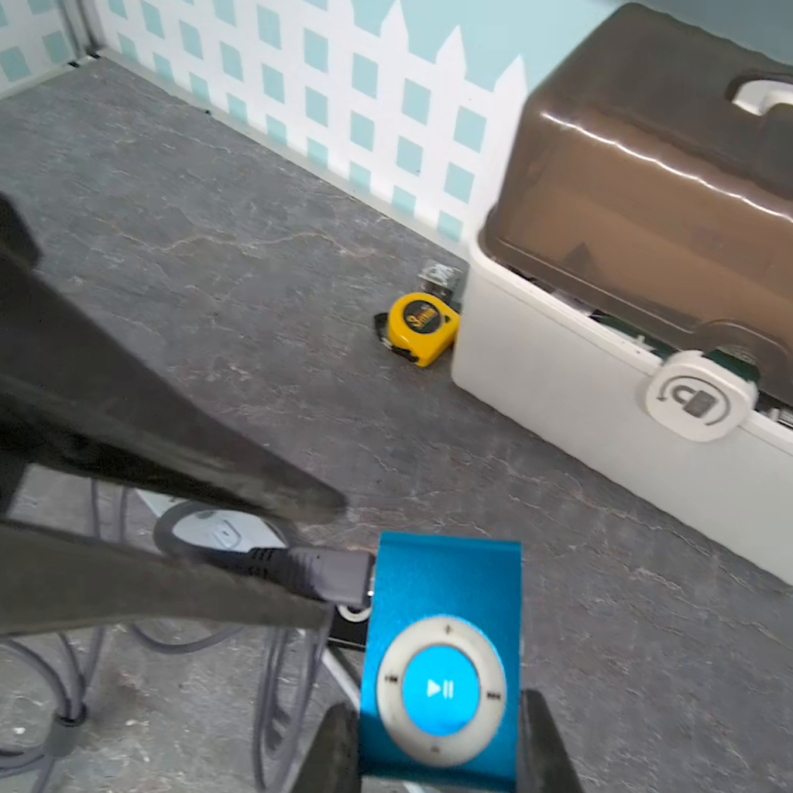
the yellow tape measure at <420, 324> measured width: 0.061 metres.
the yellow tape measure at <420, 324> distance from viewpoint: 0.441 metres.
